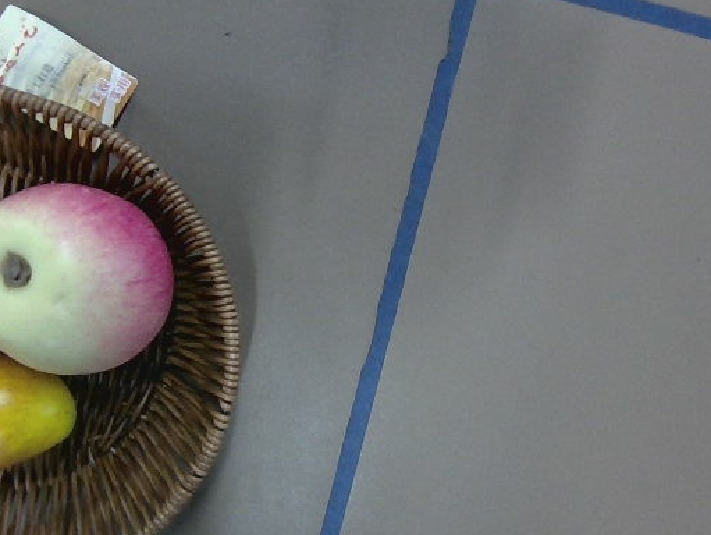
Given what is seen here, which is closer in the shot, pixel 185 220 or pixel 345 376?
pixel 185 220

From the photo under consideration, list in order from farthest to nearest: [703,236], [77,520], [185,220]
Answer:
[703,236] > [77,520] > [185,220]

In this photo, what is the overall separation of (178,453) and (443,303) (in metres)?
0.150

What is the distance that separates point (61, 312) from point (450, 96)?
205 millimetres

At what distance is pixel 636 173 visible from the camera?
33.0cm

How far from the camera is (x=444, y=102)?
0.323 m

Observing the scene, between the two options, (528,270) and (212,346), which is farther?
(528,270)

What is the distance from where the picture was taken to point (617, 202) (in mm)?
332

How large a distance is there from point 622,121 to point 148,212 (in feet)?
0.777

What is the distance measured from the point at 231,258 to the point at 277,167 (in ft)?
0.168

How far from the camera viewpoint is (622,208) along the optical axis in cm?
33.2

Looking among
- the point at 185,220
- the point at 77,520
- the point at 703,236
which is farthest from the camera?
the point at 703,236

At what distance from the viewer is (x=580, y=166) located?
0.329m

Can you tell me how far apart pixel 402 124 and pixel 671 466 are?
0.231 m

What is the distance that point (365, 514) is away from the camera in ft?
1.124

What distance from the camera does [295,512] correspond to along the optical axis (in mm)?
341

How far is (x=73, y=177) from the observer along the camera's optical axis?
306 mm

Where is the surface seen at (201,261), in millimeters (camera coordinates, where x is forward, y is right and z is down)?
(287, -69, -3)

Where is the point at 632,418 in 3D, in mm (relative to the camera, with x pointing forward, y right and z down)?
(344, 147, 80)

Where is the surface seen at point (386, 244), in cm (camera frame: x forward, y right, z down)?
(32.9, 1.6, -1.2)

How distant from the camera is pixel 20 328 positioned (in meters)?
0.243

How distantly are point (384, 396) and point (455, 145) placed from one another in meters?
0.134

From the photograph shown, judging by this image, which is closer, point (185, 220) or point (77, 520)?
point (185, 220)
